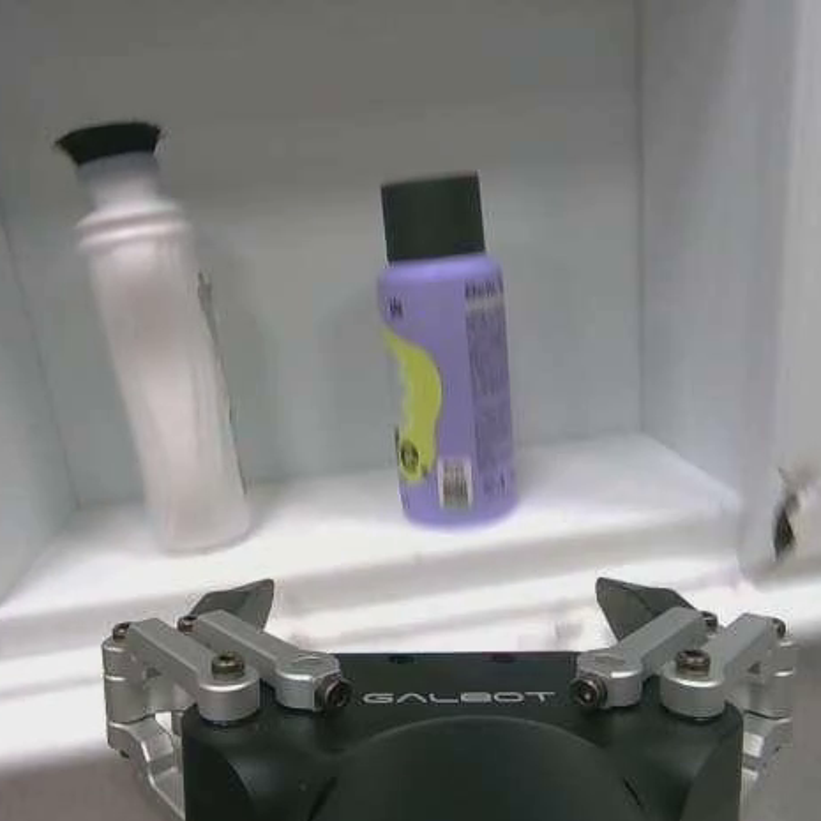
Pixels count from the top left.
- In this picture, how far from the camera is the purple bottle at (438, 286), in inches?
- 9.0 in.
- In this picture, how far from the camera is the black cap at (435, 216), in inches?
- 9.0 in.
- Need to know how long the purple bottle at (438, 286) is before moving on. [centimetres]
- 11.8 cm.
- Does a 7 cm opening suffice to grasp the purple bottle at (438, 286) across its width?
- Yes.
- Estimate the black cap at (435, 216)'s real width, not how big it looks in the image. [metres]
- 0.033 m.
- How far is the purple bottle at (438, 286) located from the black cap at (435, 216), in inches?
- 0.9 in.
